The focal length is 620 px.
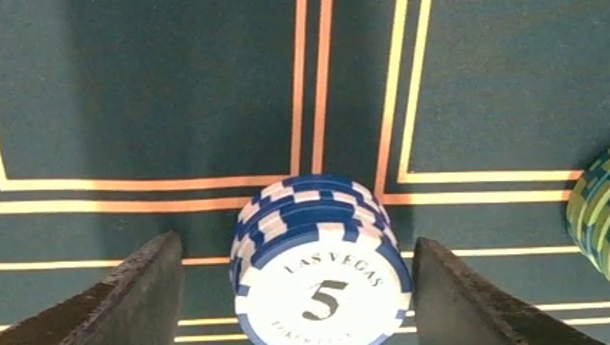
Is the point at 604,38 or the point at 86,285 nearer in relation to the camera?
the point at 604,38

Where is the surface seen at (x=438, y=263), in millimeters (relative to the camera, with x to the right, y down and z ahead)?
(27, 18, 124)

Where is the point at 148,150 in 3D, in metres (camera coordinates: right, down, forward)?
(-0.035, -0.005, 0.138)

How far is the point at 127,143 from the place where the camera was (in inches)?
5.37

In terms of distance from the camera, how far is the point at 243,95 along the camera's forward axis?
13.3 cm

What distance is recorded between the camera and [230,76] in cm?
13.1

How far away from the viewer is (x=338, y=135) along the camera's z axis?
140 mm

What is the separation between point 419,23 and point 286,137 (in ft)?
0.123

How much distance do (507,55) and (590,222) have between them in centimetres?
4.7

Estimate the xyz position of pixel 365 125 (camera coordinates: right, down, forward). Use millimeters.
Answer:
(13, -10, 140)

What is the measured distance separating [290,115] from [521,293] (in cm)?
8.5

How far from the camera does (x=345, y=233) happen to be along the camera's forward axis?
0.129 metres

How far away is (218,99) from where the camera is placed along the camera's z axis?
0.437 ft

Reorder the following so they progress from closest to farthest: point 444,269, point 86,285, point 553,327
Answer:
point 553,327
point 444,269
point 86,285

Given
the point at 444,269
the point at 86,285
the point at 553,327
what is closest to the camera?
the point at 553,327

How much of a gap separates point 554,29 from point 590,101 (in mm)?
21

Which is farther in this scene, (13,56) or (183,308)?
(183,308)

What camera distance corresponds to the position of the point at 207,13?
0.124 m

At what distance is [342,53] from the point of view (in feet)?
0.429

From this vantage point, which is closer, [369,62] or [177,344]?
[369,62]

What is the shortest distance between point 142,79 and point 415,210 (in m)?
0.072

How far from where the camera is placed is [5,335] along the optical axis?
0.286ft

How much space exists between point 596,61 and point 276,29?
2.80 inches
